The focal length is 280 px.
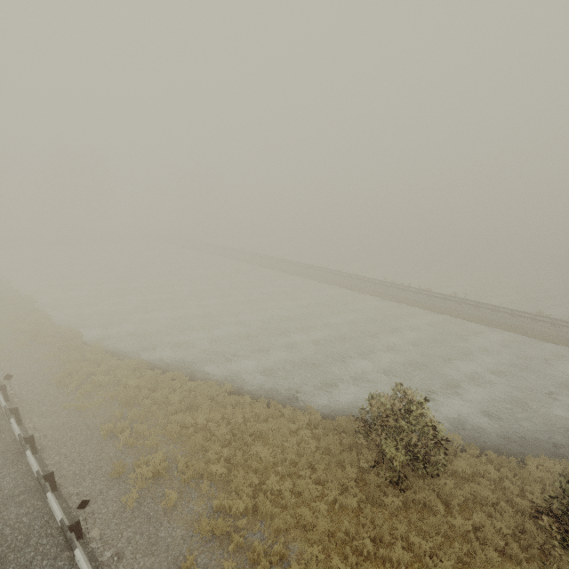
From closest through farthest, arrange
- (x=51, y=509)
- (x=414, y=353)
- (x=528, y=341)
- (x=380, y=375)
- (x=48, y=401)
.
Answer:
(x=51, y=509) → (x=48, y=401) → (x=380, y=375) → (x=414, y=353) → (x=528, y=341)

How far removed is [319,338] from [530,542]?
14.1 m

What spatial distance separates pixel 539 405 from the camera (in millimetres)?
14906

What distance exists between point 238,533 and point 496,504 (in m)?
8.44

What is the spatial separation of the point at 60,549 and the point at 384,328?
21836 millimetres

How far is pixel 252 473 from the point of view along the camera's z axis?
9602mm

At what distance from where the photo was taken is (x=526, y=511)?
9.07 m

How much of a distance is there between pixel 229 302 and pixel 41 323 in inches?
548

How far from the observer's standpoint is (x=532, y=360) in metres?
19.8

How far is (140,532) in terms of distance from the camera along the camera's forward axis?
7.82 m

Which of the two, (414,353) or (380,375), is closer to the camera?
(380,375)

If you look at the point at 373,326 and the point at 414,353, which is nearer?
the point at 414,353

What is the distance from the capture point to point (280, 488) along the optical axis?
924 centimetres

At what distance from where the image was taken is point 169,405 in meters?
12.9

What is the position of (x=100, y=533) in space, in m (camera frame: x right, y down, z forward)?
(-5.02, 6.78, 7.73)

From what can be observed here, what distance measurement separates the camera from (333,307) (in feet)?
92.0

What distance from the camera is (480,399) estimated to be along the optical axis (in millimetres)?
15125

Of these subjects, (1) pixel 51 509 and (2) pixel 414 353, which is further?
(2) pixel 414 353

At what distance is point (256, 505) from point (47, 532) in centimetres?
556

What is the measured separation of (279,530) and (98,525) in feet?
16.6

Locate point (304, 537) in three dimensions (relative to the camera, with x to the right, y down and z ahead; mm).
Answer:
(564, 7133, 8023)

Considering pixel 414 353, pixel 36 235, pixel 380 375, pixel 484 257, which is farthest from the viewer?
pixel 484 257
